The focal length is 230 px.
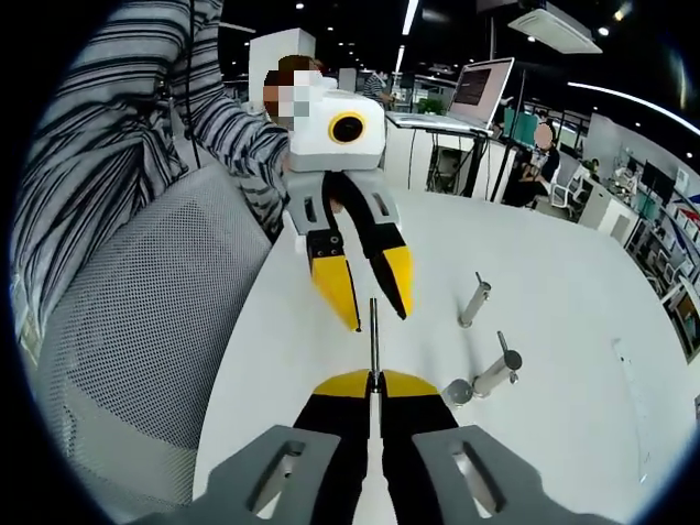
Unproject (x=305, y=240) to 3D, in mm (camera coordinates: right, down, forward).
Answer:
(-30, -15, 155)

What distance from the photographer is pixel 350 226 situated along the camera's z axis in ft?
1.31

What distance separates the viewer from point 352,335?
238 mm

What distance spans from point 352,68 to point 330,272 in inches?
201.81

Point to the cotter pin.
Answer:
(372, 335)

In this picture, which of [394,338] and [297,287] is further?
[297,287]

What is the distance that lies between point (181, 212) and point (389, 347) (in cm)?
29.0

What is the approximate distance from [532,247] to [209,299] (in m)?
0.57

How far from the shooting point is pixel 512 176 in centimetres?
177.7

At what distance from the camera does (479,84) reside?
46.6cm

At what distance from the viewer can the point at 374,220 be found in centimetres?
17.0

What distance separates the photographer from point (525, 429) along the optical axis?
135 mm

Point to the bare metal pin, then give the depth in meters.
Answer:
[460,391], 0.127 meters

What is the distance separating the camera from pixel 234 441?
142mm

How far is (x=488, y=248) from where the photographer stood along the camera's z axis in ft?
1.19

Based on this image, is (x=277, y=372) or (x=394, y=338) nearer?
(x=277, y=372)

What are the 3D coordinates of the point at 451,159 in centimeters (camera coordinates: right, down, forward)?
(114.0, -119.0, 229.1)

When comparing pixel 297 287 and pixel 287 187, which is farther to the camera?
pixel 297 287

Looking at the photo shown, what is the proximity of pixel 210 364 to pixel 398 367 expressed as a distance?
0.22m
